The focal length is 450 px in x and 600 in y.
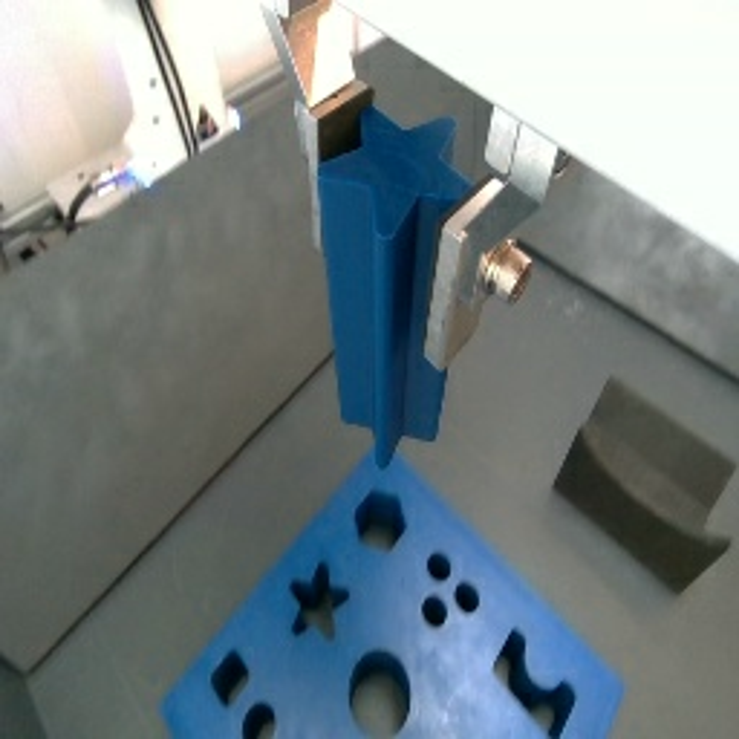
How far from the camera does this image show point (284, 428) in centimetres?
47.8

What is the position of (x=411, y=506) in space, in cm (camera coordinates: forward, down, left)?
(37.7, 8.4, -4.2)

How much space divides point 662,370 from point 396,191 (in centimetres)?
51.3

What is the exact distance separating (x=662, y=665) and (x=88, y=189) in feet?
2.491

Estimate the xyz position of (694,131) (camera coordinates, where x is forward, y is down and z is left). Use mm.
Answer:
(61, -24, -45)

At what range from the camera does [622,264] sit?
1.803 feet

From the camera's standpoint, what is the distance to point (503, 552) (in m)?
0.409

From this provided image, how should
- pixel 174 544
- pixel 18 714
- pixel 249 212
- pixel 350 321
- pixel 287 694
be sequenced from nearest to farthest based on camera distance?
pixel 350 321, pixel 287 694, pixel 18 714, pixel 174 544, pixel 249 212

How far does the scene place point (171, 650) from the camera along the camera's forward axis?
0.371 metres

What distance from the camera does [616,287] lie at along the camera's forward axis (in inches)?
21.75

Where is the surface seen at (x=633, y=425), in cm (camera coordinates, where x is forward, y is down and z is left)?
(44.9, 4.0, -27.3)

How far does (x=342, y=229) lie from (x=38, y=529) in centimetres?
36.4

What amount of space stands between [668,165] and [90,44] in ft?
2.816

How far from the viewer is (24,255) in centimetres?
63.3

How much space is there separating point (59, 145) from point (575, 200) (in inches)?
30.52

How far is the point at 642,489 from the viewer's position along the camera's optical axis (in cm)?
42.9

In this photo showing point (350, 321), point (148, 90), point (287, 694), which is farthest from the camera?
point (148, 90)

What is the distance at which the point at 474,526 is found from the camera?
42.1cm

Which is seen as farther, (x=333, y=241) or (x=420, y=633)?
(x=420, y=633)

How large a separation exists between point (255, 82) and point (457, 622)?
2.802ft

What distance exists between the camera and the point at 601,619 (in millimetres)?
379

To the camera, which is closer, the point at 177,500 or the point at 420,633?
the point at 420,633

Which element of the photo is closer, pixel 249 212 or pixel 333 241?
pixel 333 241
